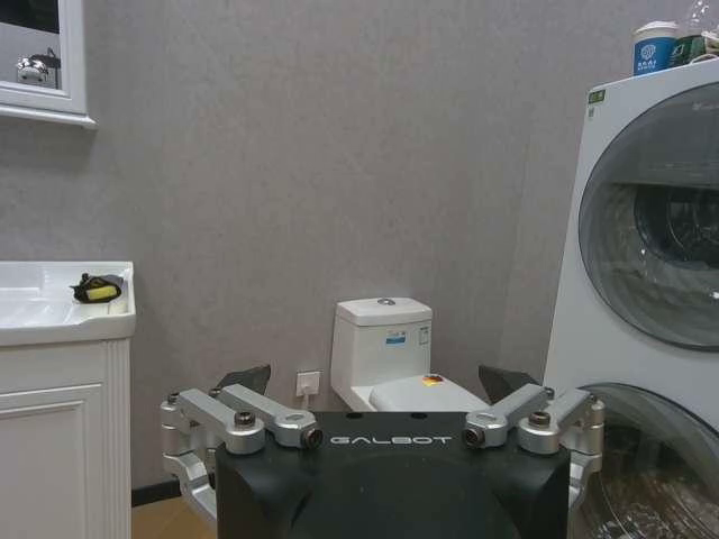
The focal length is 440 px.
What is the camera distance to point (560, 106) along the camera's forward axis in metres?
1.318

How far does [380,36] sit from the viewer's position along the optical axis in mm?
1098

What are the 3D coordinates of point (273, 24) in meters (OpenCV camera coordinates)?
(-0.179, -0.555, 0.965)

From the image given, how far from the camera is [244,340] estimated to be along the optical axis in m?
1.103

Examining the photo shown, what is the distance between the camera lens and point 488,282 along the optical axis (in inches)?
57.50

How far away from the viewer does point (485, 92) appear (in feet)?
4.238

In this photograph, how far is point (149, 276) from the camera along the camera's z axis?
3.170ft

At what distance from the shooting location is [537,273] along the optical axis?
4.642 ft

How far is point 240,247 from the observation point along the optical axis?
1045 millimetres

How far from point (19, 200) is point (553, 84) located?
1.414 meters

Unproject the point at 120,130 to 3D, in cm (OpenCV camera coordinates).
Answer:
(-46.9, -28.7, 87.3)

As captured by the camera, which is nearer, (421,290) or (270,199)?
(270,199)

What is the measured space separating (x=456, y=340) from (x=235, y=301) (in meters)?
0.761

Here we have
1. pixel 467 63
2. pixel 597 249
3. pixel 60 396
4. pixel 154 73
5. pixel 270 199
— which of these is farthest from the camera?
pixel 467 63

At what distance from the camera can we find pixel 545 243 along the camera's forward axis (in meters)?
1.391

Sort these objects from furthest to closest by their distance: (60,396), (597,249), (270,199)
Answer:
(270,199)
(597,249)
(60,396)

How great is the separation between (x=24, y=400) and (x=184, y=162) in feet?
1.789

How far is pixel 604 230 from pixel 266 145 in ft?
2.380

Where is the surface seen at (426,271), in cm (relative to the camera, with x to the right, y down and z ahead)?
(21.9, -0.7, 132.9)

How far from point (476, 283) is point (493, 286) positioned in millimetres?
79

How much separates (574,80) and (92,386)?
141.7cm

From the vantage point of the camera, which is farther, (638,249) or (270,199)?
(270,199)
